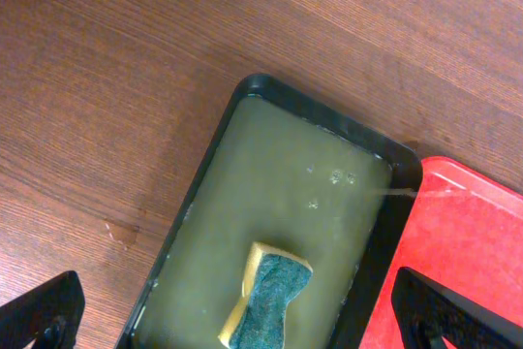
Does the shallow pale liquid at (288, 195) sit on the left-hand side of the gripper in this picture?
no

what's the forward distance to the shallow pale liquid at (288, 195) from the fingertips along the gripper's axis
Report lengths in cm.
roughly 19.5 cm

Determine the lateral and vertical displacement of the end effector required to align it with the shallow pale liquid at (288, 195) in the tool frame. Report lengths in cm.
right by 4.6 cm, down by 8.0 cm

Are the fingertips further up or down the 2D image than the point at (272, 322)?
up

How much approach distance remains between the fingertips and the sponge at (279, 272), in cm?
roughly 13.5 cm

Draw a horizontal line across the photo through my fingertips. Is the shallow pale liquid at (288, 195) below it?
no

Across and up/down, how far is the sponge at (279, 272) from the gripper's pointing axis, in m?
right by 0.034 m, down by 0.122 m

